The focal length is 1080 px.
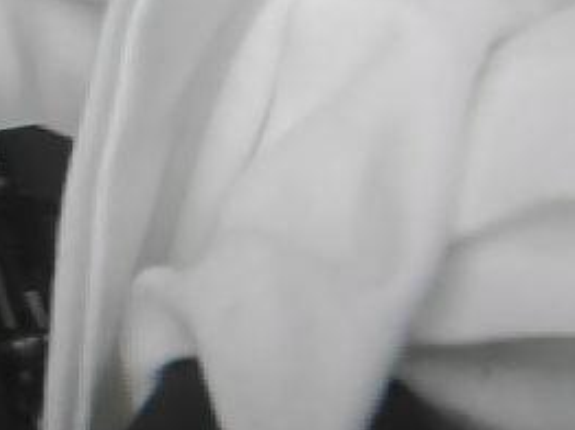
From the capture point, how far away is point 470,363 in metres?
0.112

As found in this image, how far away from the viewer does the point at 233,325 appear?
0.102 metres

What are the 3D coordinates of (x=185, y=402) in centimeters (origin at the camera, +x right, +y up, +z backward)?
(-0.9, -1.7, -10.0)

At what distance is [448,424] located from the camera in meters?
0.113

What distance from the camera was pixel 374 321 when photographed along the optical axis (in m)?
0.101

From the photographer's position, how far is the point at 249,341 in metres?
0.100

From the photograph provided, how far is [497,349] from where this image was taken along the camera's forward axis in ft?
0.368

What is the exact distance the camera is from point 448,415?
0.368 ft

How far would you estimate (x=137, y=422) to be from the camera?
97 millimetres

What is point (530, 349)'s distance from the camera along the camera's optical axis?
0.112 meters
